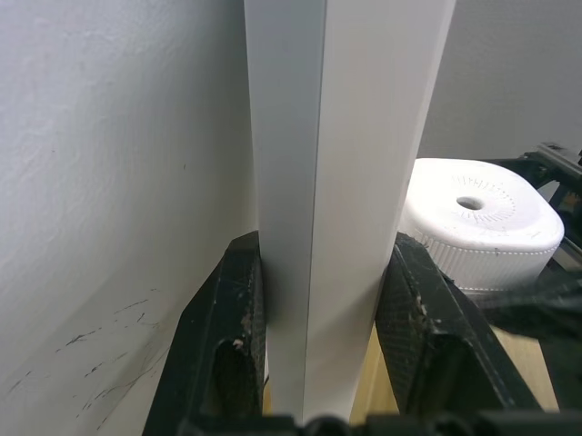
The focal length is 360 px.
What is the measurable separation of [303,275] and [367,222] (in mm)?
17

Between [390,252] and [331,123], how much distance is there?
0.032 metres

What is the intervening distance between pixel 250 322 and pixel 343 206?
2.7 cm

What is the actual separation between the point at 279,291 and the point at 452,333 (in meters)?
0.036

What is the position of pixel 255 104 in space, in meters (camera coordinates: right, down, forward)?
(-0.006, -0.019, 0.061)

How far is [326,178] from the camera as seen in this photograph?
6.2cm

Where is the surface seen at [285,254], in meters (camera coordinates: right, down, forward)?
(-0.001, 0.008, 0.073)

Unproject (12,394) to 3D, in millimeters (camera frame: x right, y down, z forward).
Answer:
(-68, 43, 85)

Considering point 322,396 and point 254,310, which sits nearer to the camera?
point 254,310

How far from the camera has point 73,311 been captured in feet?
0.304

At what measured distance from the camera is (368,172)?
0.208 ft

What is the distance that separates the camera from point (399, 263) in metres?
0.074

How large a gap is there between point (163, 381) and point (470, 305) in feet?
0.181

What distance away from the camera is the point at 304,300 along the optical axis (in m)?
0.076

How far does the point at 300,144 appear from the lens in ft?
0.199

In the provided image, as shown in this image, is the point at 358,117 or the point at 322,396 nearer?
the point at 358,117

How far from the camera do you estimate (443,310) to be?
6.3 centimetres

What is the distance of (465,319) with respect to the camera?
6.2cm

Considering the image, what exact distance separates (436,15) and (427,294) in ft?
0.153

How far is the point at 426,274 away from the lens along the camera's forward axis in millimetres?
70
